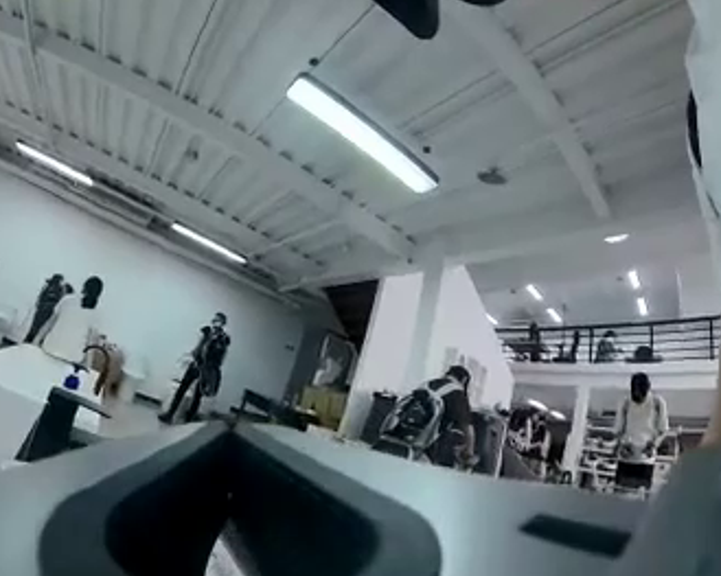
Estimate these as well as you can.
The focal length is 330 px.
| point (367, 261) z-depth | 4.2 m |
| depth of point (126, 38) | 1.6 m |
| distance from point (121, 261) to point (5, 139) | 2.7 m |
